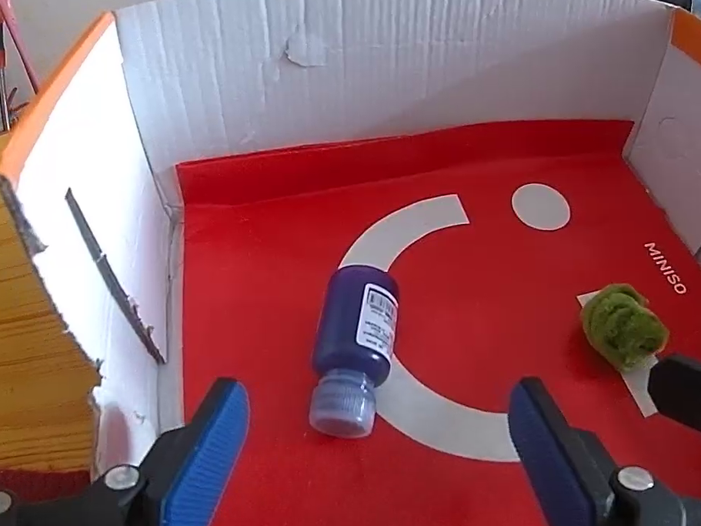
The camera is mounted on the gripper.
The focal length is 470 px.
Tell me if the blue bottle near column 352, row 353 would slide into a 10 mm opening without touching the sides. Return JSON. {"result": false}
distance the blue bottle near column 352, row 353 and the cardboard box near column 292, row 61
In millimetres, please. Return JSON. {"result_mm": 122}
How far is the blue bottle near column 352, row 353 from where the picture was taken (millimetres)? Return JSON. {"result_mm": 149}
